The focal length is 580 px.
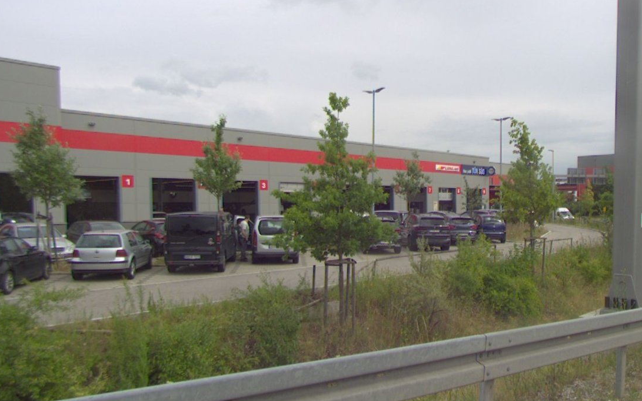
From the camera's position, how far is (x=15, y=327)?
9700 millimetres

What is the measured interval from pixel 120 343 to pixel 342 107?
24.6 ft

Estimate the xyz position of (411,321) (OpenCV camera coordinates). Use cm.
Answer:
(242, 311, 1531)

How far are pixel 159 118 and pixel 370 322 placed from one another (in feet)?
88.8

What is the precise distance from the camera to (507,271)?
19057mm

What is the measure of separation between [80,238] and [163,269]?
319 centimetres

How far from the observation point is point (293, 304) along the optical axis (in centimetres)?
1467

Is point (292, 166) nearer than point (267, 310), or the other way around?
point (267, 310)

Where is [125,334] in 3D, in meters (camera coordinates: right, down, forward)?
(-3.41, 2.28, 10.65)

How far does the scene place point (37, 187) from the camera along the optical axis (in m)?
20.4

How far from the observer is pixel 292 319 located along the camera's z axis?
12.7 metres

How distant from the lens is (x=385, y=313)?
53.1ft

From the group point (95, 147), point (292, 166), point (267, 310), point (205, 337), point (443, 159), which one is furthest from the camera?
point (443, 159)

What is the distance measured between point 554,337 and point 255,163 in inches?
1187

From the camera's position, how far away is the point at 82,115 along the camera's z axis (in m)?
35.4

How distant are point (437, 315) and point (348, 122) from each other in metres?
5.77

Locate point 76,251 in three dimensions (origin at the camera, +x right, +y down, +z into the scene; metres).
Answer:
(-7.08, 1.46, 18.05)

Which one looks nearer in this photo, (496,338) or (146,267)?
(496,338)

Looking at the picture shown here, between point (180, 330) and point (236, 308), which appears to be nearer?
point (180, 330)

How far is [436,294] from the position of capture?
14950 mm

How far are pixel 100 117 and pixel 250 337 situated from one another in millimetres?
26378

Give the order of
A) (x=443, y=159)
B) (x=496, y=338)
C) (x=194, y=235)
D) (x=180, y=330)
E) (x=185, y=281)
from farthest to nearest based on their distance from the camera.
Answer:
(x=443, y=159) → (x=194, y=235) → (x=185, y=281) → (x=496, y=338) → (x=180, y=330)

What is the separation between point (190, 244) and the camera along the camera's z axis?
19.5 meters
